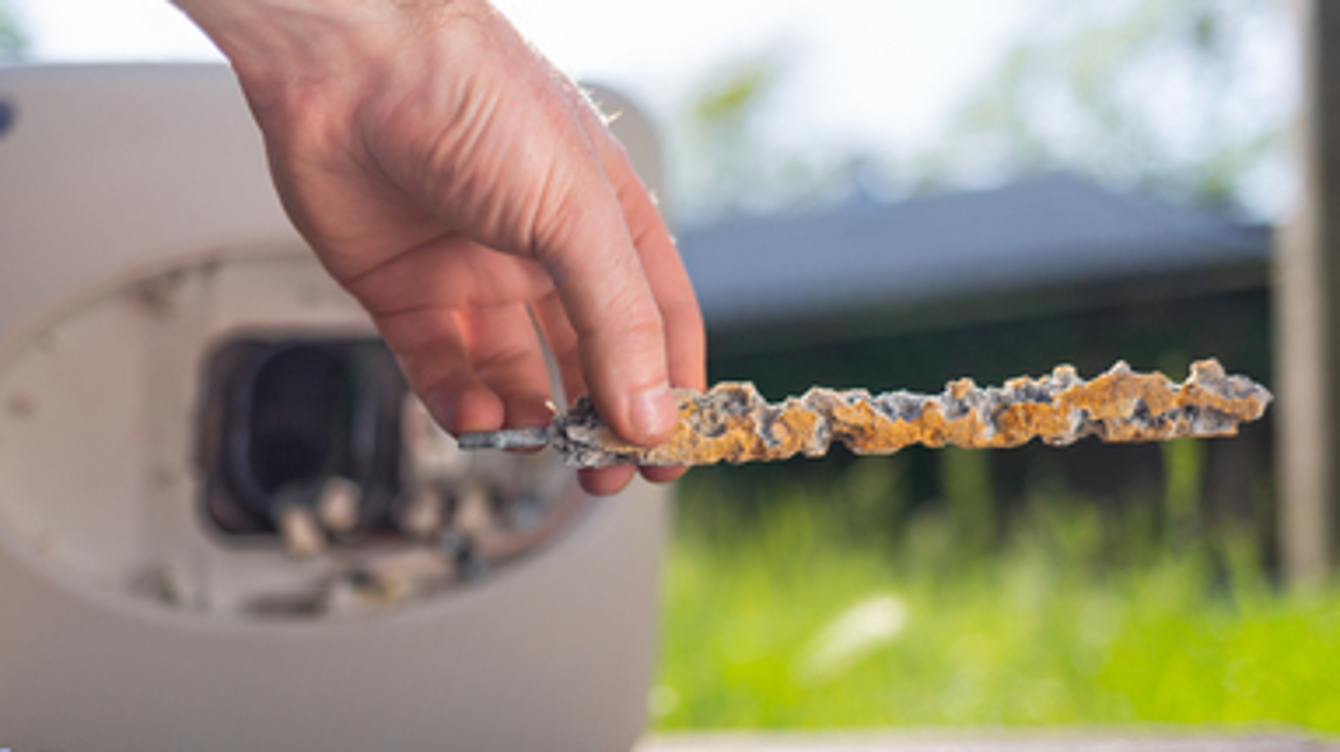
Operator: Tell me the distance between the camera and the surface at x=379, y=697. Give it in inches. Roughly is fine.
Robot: 27 inches
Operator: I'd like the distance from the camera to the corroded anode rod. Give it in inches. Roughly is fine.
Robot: 20 inches
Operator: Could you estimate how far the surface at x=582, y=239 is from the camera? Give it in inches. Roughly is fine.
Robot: 19 inches
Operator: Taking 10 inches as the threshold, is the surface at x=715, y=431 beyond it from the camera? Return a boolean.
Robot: True
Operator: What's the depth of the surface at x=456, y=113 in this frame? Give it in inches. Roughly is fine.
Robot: 19 inches
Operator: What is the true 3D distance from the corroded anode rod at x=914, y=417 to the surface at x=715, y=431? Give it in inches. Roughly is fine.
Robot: 2 inches
